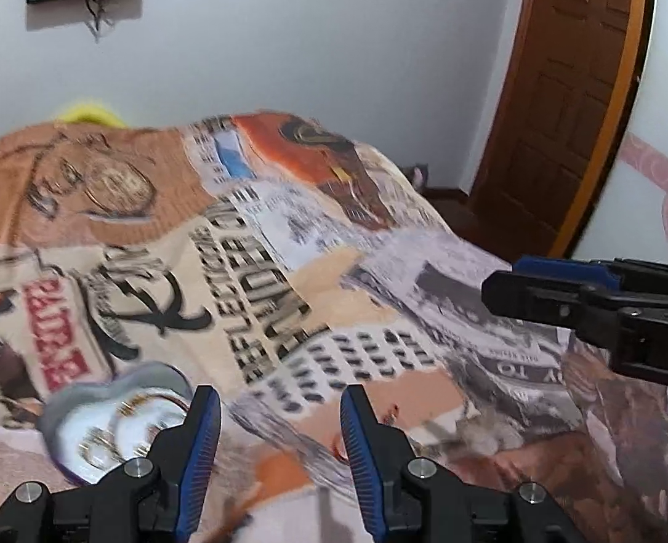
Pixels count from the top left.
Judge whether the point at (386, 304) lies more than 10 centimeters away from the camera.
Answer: Yes
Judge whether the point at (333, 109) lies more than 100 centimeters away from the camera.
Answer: Yes
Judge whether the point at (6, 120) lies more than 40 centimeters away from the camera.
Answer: Yes
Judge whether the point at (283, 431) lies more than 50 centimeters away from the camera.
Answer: No
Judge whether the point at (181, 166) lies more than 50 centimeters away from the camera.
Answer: Yes
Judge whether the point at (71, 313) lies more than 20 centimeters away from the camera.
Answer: Yes
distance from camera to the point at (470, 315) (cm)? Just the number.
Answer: 35.4
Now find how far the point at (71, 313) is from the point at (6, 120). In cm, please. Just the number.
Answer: 126.3
